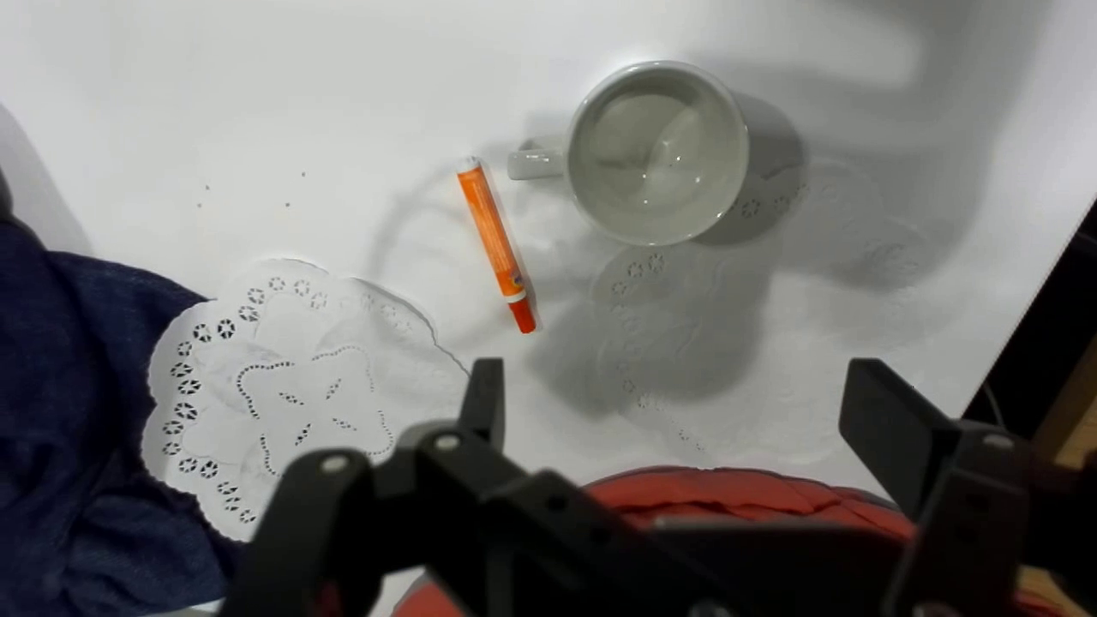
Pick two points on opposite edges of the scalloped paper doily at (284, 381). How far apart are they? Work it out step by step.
True span: about 23.1 cm
Edge pixels: (146, 465), (412, 305)
Span in pixels = sqrt((412 - 146)^2 + (465 - 305)^2) = 310 px
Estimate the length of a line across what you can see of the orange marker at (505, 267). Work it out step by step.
True span: about 13.4 cm
Edge pixels: (464, 157), (530, 332)
Span in pixels = sqrt((530 - 464)^2 + (332 - 157)^2) = 187 px
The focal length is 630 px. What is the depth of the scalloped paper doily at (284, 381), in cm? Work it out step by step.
Distance from the camera = focal length * true span / span in pixels = 630 * 23.1 / 310 = 46.9 cm
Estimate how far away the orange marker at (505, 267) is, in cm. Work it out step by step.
Distance from the camera = focal length * true span / span in pixels = 630 * 13.4 / 187 = 45.1 cm
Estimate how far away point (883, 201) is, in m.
0.423
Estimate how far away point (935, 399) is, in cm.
48.8
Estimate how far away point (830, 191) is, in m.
0.420
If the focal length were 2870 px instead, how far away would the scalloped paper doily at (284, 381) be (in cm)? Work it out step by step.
Distance from the camera = focal length * true span / span in pixels = 2870 * 23.1 / 310 = 213.9 cm
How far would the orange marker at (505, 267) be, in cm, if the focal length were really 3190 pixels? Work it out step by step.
Distance from the camera = focal length * true span / span in pixels = 3190 * 13.4 / 187 = 228.6 cm
